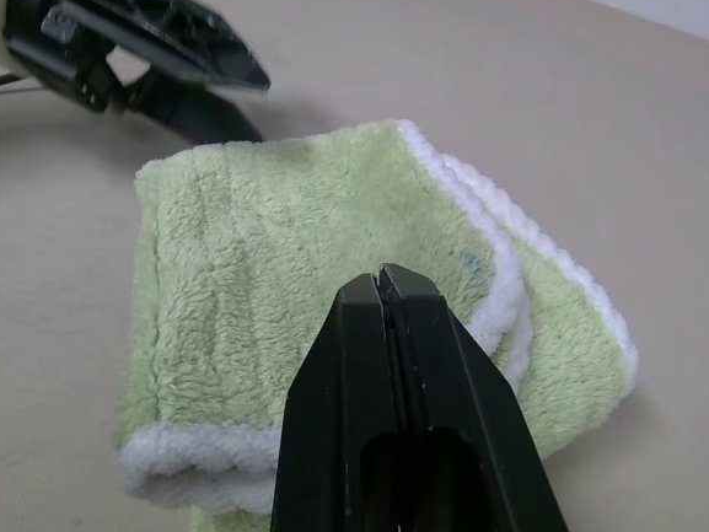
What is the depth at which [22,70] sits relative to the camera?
0.593 feet

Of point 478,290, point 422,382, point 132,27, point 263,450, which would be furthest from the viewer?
point 132,27

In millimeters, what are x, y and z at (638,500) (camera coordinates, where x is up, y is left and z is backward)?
(-61, -74, -130)

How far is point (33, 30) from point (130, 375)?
15.2 cm

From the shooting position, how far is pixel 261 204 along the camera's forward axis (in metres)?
0.166

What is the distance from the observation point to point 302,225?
0.160 metres

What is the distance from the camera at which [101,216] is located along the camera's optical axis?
0.201 m

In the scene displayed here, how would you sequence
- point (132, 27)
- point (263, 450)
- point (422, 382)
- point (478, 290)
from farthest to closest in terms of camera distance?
point (132, 27)
point (478, 290)
point (263, 450)
point (422, 382)

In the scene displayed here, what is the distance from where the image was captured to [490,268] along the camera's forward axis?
4.72 inches

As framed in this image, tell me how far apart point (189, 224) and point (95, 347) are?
0.051 meters

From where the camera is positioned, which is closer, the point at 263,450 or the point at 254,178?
the point at 263,450

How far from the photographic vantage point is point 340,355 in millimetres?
67

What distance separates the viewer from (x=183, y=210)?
15.0 cm

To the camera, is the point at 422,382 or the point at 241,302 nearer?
the point at 422,382

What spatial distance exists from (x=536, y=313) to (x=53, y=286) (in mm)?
162

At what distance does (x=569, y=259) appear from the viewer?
148 millimetres

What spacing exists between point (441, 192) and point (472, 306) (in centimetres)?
5.0

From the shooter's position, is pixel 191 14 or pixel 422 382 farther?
pixel 191 14

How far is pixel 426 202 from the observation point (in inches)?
5.97

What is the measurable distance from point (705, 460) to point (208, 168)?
7.11 inches

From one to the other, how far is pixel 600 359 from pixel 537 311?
0.063ft

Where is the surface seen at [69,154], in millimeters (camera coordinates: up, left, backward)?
(56, 142, -234)

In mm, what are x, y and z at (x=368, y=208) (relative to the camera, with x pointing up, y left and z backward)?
(20, -5, -165)
